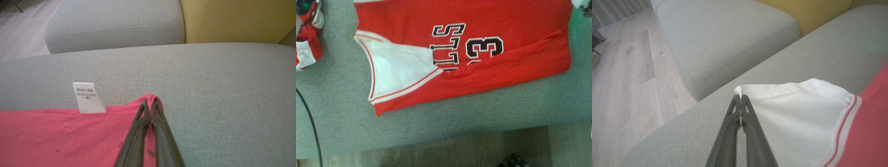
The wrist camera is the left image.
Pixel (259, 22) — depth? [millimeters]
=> 288 millimeters
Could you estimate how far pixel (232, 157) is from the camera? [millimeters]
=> 148 millimeters
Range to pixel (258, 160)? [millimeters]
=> 142 millimeters
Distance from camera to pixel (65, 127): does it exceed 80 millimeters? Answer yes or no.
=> yes
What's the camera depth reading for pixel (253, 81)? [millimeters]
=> 206 millimeters
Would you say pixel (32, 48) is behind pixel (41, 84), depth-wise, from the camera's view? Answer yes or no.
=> yes
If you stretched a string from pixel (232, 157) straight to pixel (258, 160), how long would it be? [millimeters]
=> 32 millimeters
